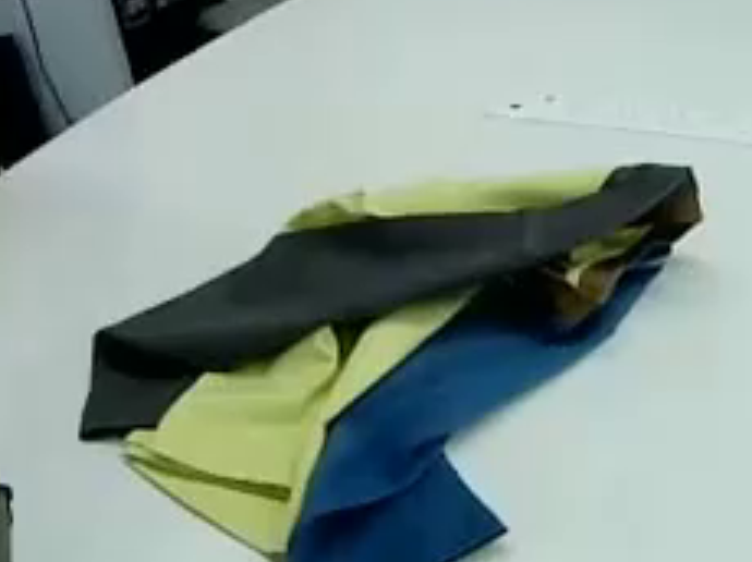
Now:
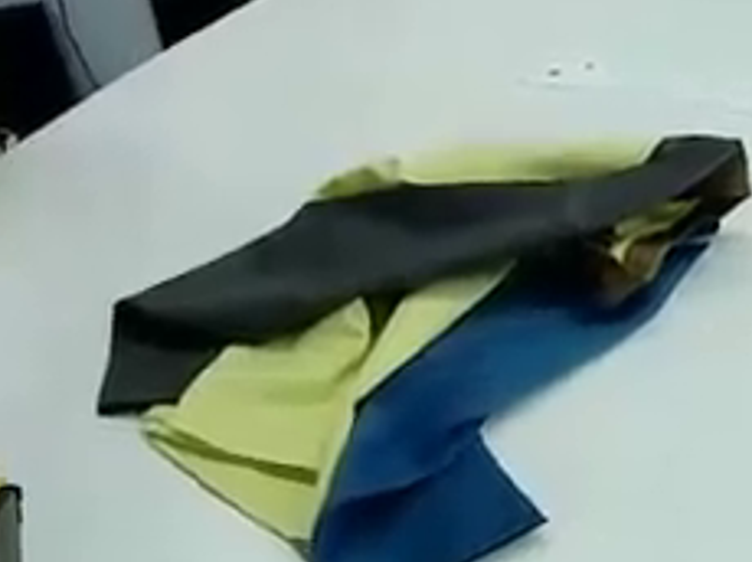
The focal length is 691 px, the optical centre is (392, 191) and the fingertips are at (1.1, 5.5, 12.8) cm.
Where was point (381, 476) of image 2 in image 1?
[352, 492]
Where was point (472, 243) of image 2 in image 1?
[434, 272]
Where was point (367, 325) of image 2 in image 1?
[336, 349]
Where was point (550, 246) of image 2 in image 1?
[509, 273]
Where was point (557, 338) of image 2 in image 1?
[517, 359]
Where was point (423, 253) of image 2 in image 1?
[387, 282]
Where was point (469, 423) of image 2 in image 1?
[433, 441]
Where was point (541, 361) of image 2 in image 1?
[501, 381]
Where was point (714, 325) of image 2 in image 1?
[670, 343]
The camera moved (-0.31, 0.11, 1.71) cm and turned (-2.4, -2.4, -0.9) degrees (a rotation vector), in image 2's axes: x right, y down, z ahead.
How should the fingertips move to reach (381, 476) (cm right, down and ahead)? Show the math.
In image 1: (352, 492)
Lens distortion: too large to triangulate
Depth by eye ≈ 26.2 cm
Right of the camera ≈ -0.4 cm
Down from the camera ≈ 11.5 cm
From the fingertips = (right, down, depth) − fingertips = (-0.4, 11.5, 26.2) − (1.1, 5.5, 12.8) = (-1.5, 6.0, 13.4) cm
Between the fingers? no
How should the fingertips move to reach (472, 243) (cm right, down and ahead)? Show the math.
In image 1: (434, 272)
Lens distortion: small
Corrected for the turn = (434, 272) rotated by (2.4, 2.4, 0.9) degrees = (462, 244)
Disparity in x = 462 − 472 = -10 px
Pixels from centre = 462 − 392 = 70 px
Depth = (focal length × move right − pixels from centre × move ahead) / disparity = (691 × (-0.31) − 70 × 1.71) / (-10) = (-214.21 − 119.7) / (-10) = -333.91 / (-10) = 33.4 cm
Right of the camera = (x − centre x) × depth / focal length = (472 − 392) × 33.4 / 691 = 3.9 cm
Down from the camera = (y − centre y) × depth / focal length = (243 − 191) × 33.4 / 691 = 2.5 cm
From the fingertips = (right, down, depth) − fingertips = (3.9, 2.5, 33.4) − (1.1, 5.5, 12.8) = (2.8, -3.0, 20.6) cm
Between the fingers? no
